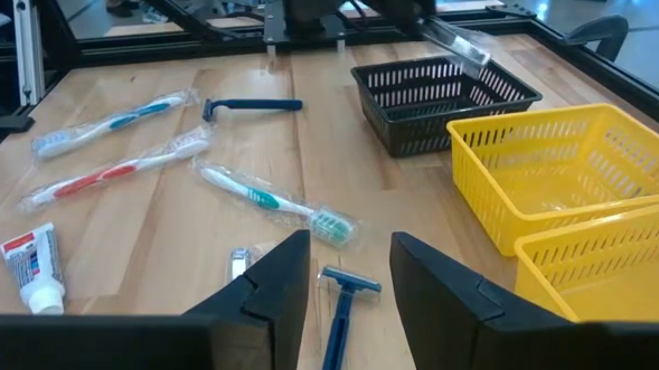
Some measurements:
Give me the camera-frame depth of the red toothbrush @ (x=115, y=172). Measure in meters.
0.339 meters from the camera.
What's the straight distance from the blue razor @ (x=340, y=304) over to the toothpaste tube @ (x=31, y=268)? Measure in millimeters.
roughly 214 millimeters
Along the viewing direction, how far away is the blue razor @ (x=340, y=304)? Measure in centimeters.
Close to 24.1 centimeters.
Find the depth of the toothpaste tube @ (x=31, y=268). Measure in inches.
9.7 inches.
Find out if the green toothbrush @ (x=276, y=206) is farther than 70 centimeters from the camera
No
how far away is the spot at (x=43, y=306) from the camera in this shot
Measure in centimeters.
22.7 centimeters, roughly.
